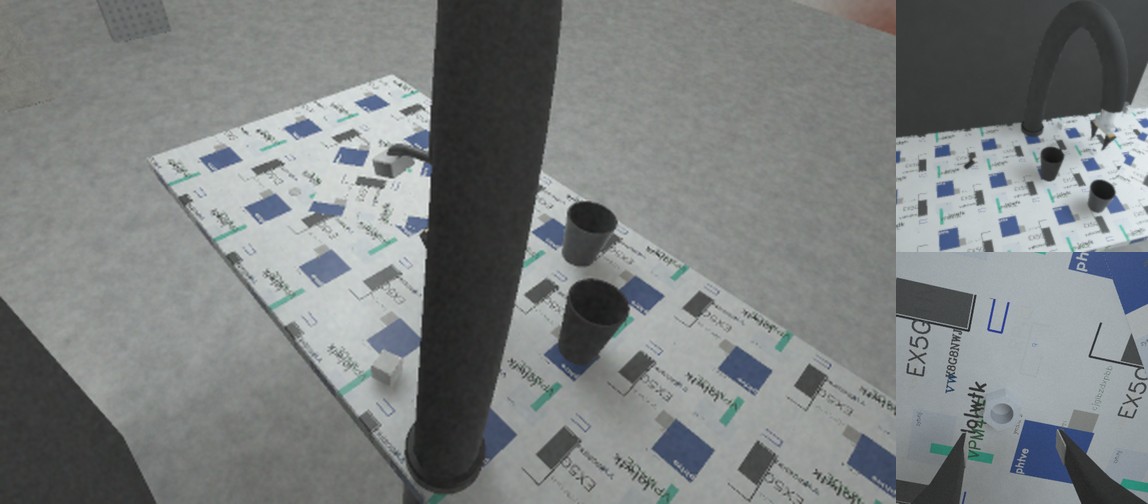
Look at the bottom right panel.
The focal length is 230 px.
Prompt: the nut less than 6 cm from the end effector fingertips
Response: yes

